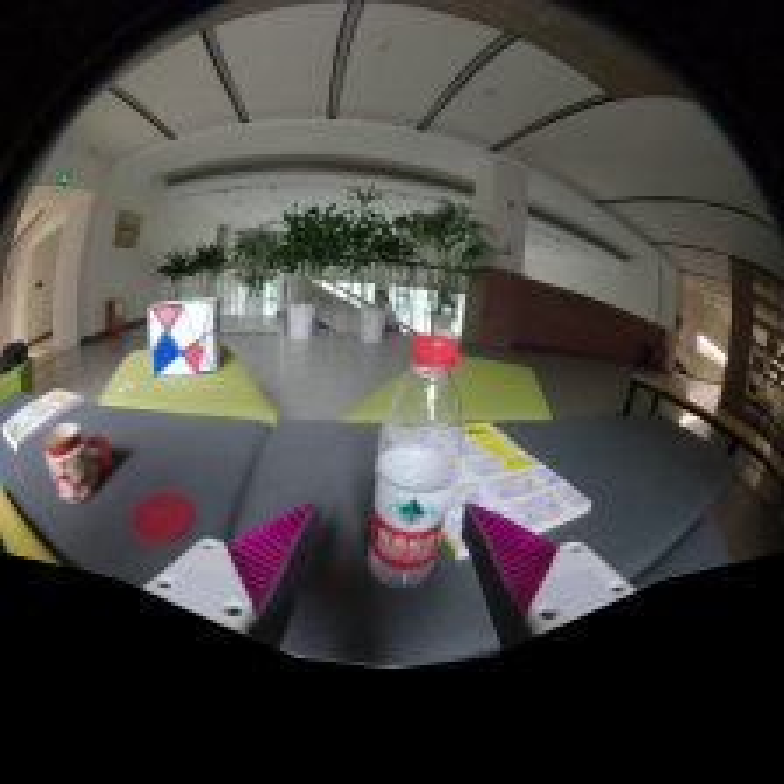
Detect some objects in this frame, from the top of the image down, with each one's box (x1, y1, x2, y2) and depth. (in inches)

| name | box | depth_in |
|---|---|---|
| green potted plant | [346, 189, 413, 343] | 134.1 |
| green potted plant | [276, 203, 350, 340] | 123.5 |
| green potted plant | [192, 242, 228, 298] | 188.2 |
| green potted plant | [158, 248, 192, 298] | 180.4 |
| plastic water bottle | [368, 336, 462, 588] | 8.0 |
| green stool | [98, 346, 276, 427] | 26.4 |
| green stool | [343, 357, 553, 424] | 34.7 |
| white paper leaflet | [444, 424, 592, 560] | 17.1 |
| red round coaster | [133, 494, 192, 542] | 10.0 |

